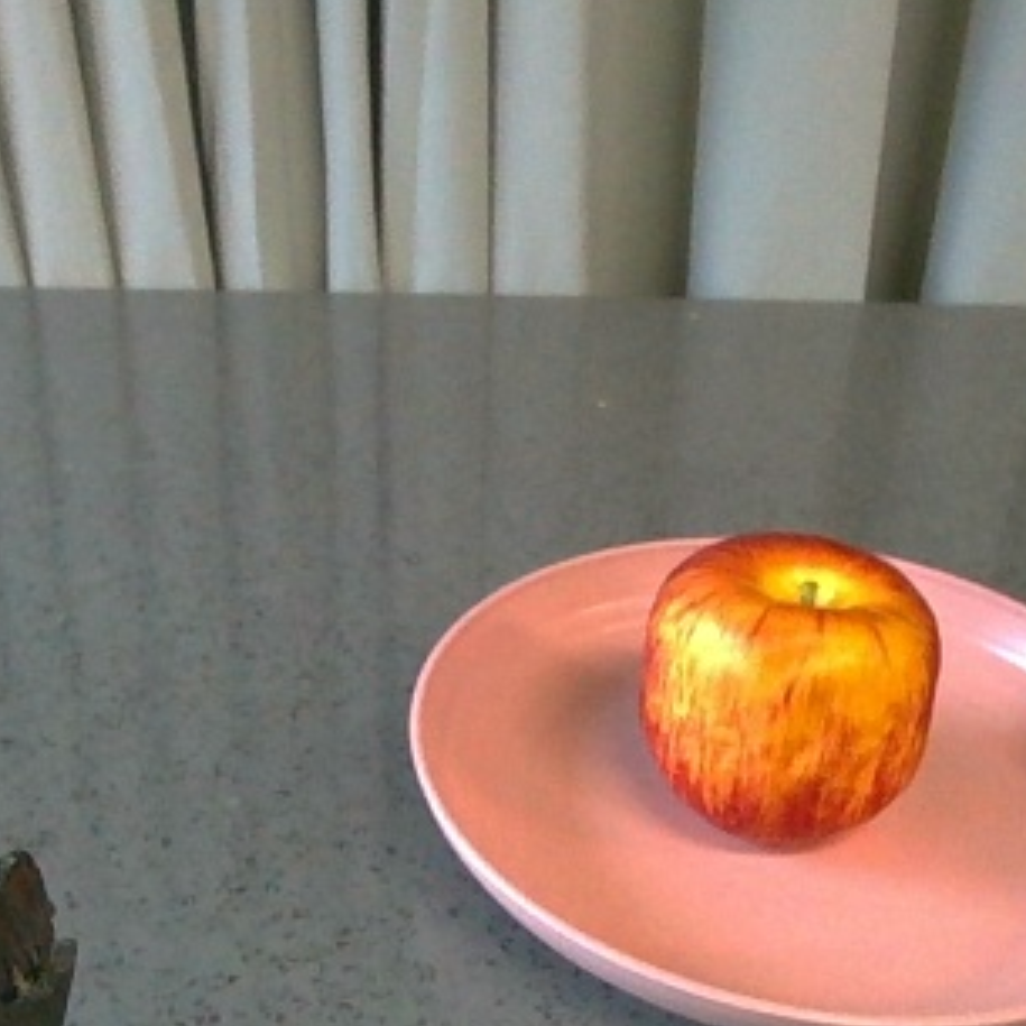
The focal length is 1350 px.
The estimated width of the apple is 6.6 centimeters.
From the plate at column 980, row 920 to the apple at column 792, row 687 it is 7.4 centimeters.
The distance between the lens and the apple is 29.4 centimeters.
